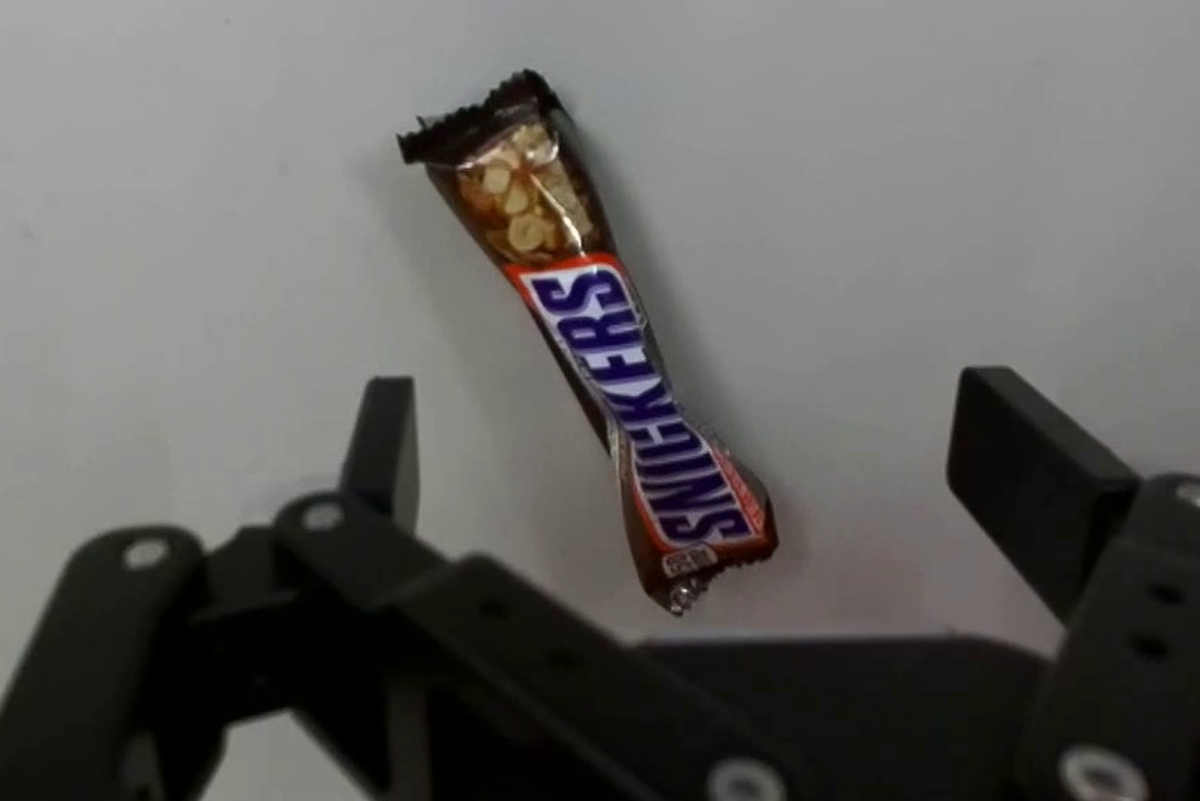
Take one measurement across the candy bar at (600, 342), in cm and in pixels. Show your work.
Real size ≈ 12.0 cm
Opposite edges: (468, 105), (727, 569)
Size in pixels = √((727 - 468)² + (569 - 105)²) = 531 px
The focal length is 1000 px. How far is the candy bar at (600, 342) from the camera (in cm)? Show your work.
Distance from the camera = focal length × real size / size in pixels = 1000 × 12.0 / 531 = 22.6 cm
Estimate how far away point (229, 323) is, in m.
0.245
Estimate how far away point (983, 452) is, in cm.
15.1
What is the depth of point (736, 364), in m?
0.245
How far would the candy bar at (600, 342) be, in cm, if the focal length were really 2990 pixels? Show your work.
Distance from the camera = focal length × real size / size in pixels = 2990 × 12.0 / 531 = 67.6 cm
